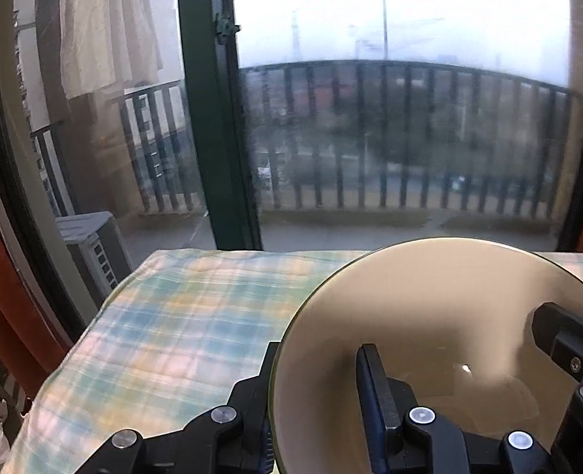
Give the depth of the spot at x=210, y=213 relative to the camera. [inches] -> I'd estimate 25.6 inches.
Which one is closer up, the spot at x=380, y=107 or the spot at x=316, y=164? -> Pretty sure it's the spot at x=380, y=107.
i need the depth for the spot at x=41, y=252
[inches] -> Roughly 35.9 inches.
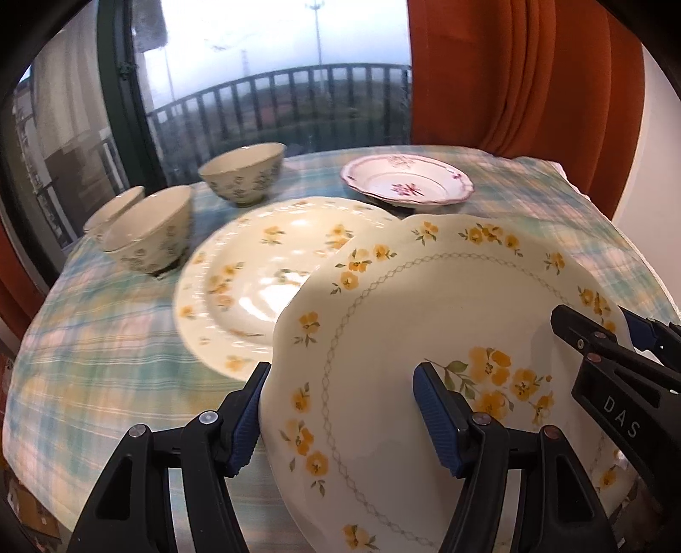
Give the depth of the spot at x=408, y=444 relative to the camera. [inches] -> I'd estimate 4.0 inches.
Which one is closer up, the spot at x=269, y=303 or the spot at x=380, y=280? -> Pretty sure it's the spot at x=380, y=280.
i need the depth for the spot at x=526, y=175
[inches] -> Roughly 16.2 inches.
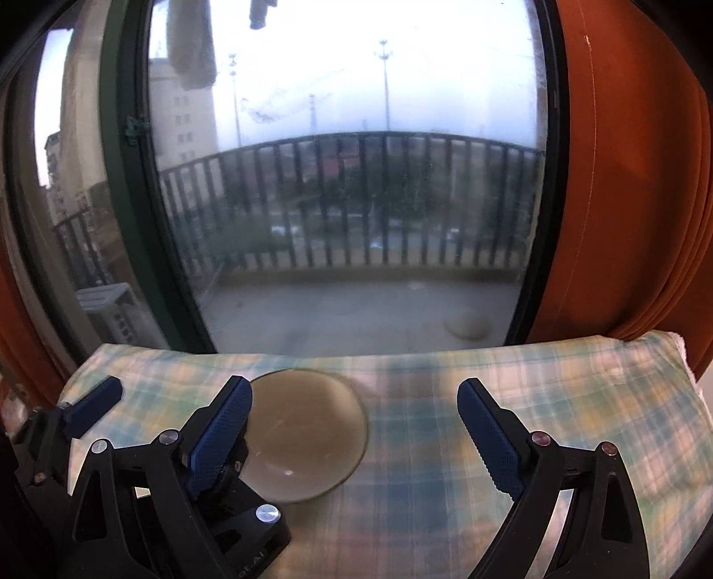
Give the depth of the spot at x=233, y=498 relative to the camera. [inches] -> I'd estimate 2.7 inches.
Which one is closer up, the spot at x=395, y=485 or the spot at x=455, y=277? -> Pretty sure it's the spot at x=395, y=485.
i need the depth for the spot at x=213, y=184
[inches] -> Roughly 15.6 inches.
